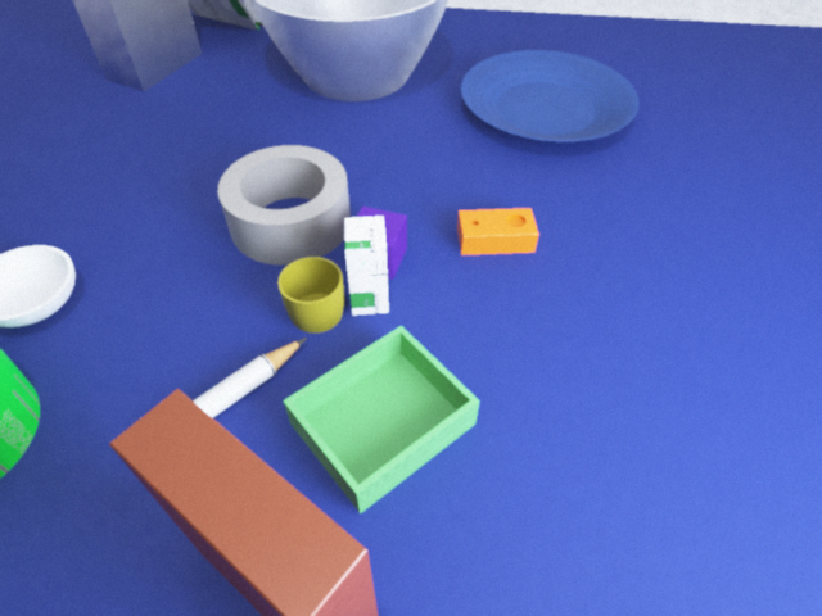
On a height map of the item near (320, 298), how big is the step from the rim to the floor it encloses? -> 1.5 in
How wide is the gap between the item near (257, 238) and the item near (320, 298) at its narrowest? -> 1.4 in
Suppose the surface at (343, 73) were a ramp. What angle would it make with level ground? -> 64 deg
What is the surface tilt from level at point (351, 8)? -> 63 deg
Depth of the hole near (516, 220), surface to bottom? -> 0.2 in
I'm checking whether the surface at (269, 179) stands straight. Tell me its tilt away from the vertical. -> 0 deg
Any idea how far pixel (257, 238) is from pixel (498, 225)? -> 8.4 in
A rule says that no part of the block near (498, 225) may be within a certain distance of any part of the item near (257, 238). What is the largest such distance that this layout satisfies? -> 4.0 in
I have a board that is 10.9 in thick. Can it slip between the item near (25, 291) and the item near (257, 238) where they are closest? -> no
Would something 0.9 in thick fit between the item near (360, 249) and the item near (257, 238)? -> yes
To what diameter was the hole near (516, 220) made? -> 0.7 in
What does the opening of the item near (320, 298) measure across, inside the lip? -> 1.8 in
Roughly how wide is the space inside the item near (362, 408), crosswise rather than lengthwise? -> 3.0 in
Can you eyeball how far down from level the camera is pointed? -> 50 deg
